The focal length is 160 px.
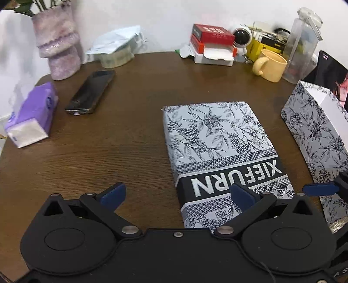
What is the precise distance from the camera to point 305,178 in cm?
24.6

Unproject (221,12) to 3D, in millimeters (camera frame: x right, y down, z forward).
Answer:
(135, -405, 374)

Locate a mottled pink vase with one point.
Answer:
(58, 46)

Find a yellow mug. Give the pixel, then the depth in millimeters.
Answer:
[271,65], 380 millimeters

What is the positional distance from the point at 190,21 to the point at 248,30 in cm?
19.2

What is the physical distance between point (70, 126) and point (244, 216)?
383 millimetres

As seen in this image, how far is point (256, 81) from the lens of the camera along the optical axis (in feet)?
1.387

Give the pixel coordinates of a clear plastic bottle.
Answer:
(302, 41)

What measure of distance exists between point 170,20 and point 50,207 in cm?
50.7

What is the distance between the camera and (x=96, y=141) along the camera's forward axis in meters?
0.301

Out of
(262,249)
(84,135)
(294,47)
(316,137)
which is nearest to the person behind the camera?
(262,249)

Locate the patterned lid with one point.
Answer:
(220, 149)

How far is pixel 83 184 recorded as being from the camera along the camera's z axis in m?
0.248

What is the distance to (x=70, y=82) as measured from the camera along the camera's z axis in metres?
0.388

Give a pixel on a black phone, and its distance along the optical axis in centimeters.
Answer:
(91, 92), 34.4 centimeters

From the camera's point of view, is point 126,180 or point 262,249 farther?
point 126,180

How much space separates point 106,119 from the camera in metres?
0.330

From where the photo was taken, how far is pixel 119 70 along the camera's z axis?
1.382ft

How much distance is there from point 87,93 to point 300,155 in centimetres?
50.9

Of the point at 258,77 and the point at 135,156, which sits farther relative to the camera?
the point at 258,77

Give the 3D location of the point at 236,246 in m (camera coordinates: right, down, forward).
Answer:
(0.022, 0.038, 0.048)

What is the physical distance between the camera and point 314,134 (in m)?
0.229

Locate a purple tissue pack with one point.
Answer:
(33, 115)
